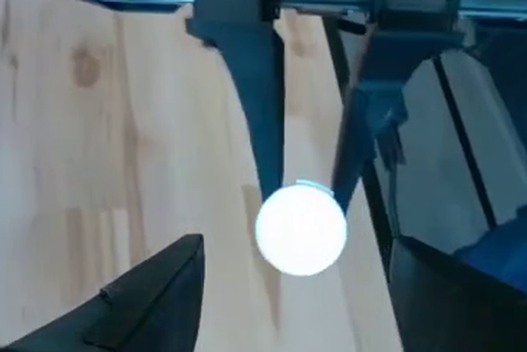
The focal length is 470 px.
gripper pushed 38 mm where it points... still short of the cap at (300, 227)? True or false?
False
